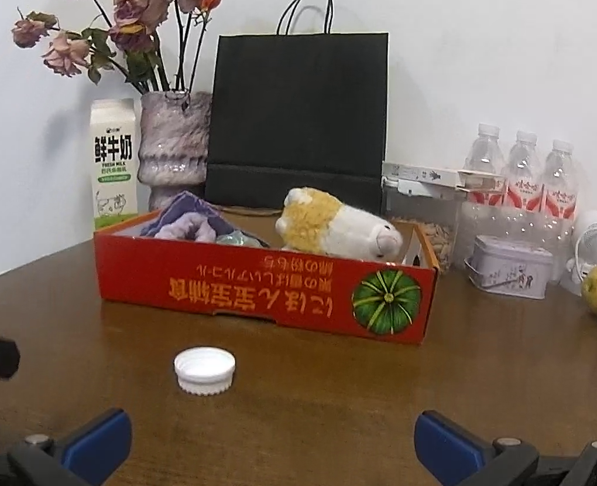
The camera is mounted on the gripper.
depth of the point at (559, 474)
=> 7.1cm
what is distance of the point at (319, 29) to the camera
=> 66.1cm
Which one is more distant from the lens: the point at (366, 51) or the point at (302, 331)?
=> the point at (366, 51)
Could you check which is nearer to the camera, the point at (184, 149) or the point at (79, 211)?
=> the point at (184, 149)
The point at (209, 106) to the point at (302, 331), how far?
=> 41.8cm
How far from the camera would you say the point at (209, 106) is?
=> 64.5cm
